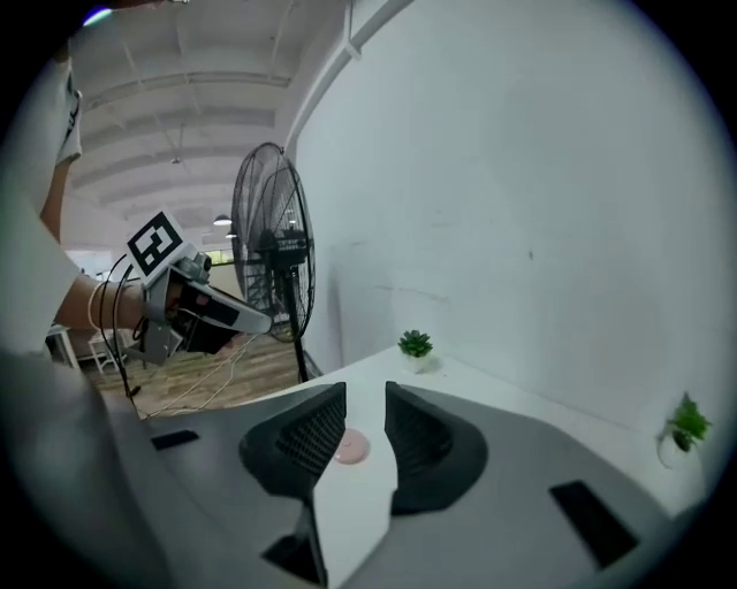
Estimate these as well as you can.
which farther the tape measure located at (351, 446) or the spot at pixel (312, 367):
The spot at pixel (312, 367).
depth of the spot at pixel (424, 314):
44.1 cm.
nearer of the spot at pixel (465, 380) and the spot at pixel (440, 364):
The spot at pixel (465, 380).
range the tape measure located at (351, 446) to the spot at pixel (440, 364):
26.2 cm.
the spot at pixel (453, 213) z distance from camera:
33.2 cm.
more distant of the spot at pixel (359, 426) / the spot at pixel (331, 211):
The spot at pixel (331, 211).
